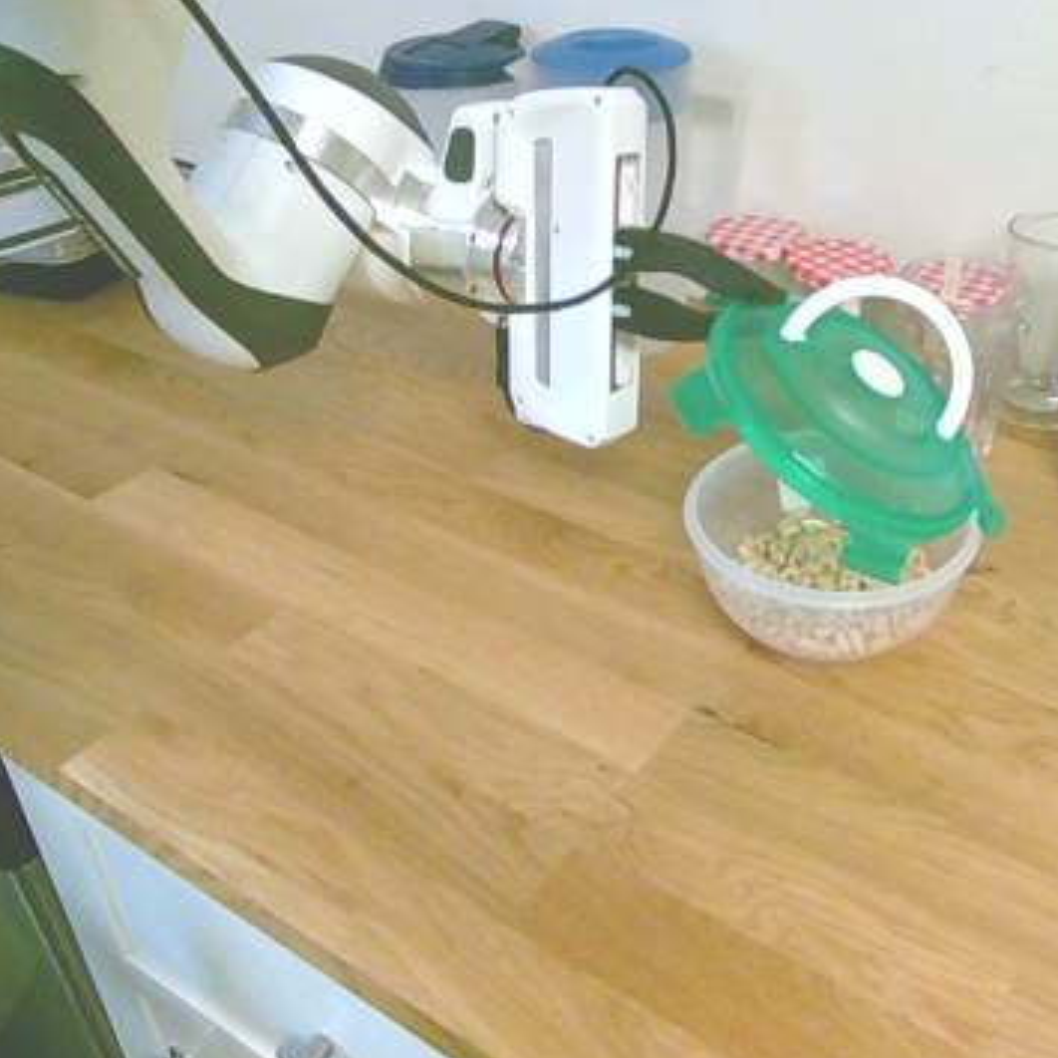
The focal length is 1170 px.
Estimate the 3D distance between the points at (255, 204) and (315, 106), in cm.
6.2
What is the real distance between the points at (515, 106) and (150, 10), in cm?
21.1
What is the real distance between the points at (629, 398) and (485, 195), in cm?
14.1
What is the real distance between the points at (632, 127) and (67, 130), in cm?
27.3
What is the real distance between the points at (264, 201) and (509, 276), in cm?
13.4
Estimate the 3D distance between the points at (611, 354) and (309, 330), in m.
0.166
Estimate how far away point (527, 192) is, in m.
0.652
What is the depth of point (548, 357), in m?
0.680
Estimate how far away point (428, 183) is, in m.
0.683
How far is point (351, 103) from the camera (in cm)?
62.9
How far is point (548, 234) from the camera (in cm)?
65.5
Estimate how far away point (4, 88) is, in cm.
45.0
